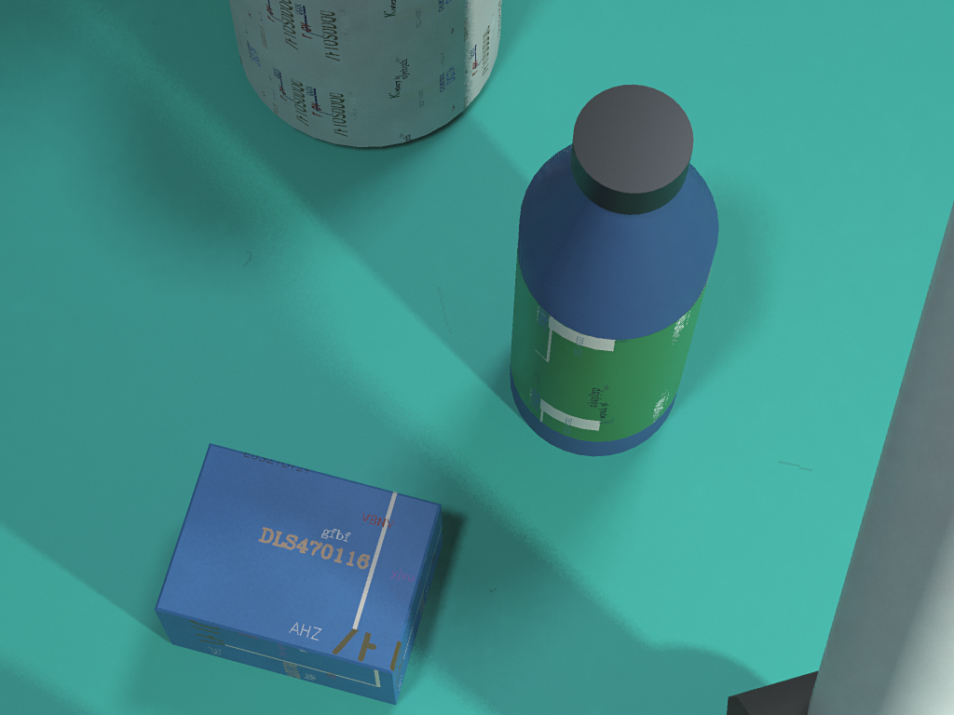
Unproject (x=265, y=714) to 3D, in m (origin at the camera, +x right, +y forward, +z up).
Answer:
(-0.064, 0.687, -0.108)

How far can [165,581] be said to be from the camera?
2.149ft

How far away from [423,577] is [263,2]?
17.8 cm

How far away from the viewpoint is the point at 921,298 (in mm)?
736

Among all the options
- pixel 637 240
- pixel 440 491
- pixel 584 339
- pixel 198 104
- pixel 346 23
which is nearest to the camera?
pixel 637 240

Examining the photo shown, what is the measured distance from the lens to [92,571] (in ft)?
2.303

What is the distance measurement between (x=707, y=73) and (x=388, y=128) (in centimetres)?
11.2

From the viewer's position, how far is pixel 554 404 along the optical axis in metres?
0.682

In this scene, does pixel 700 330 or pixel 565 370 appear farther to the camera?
pixel 700 330

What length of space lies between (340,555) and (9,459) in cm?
12.4

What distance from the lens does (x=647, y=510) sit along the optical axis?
710 millimetres

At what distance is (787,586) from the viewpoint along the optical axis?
70.2cm

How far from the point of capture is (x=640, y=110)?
0.566 m

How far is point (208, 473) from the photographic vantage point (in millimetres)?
666

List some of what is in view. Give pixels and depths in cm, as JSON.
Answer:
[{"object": "bottle", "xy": [610, 275], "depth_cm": 59.2}]

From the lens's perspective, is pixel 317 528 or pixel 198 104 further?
pixel 198 104

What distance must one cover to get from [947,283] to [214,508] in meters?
0.374

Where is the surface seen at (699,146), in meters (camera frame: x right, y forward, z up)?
(0.074, 0.754, 0.070)
